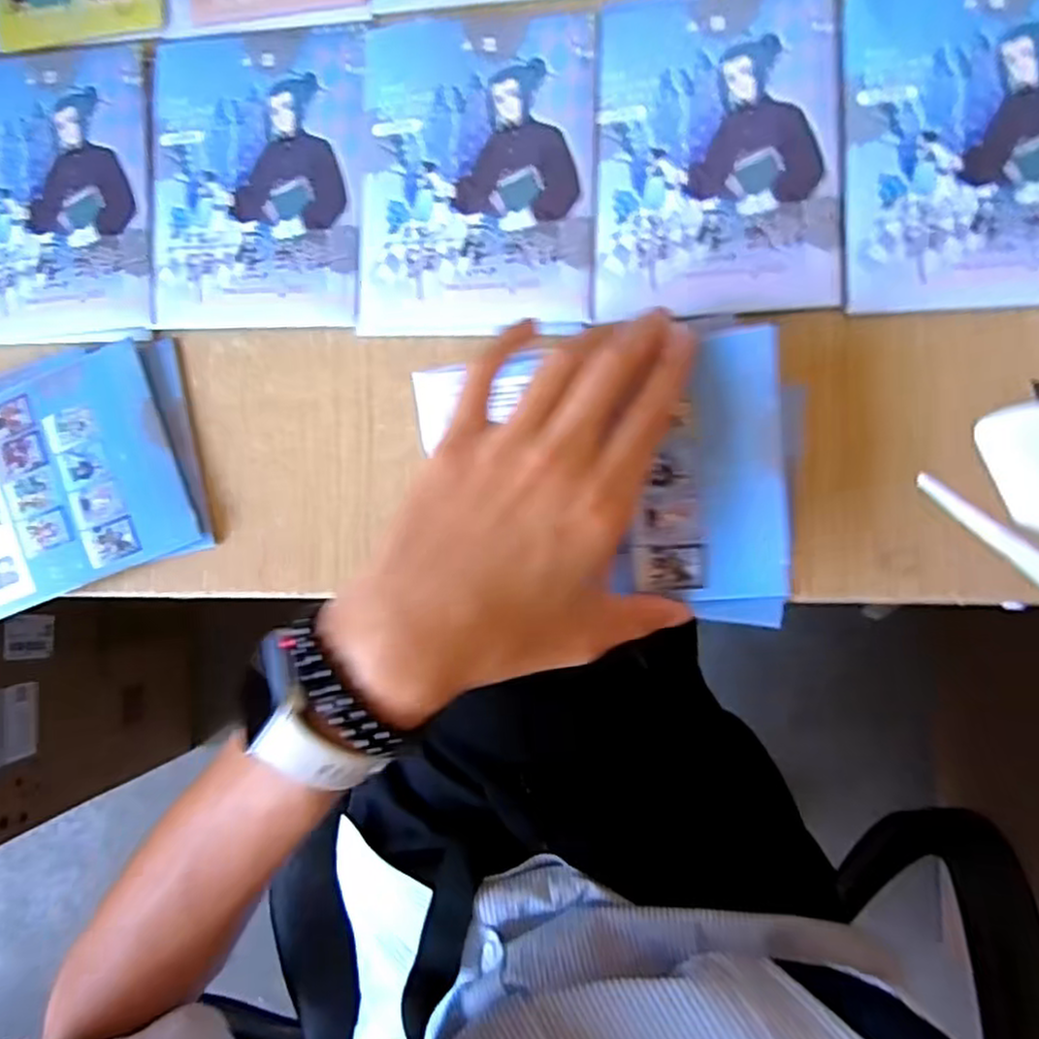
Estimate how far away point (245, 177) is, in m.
0.35
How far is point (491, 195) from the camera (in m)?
0.33
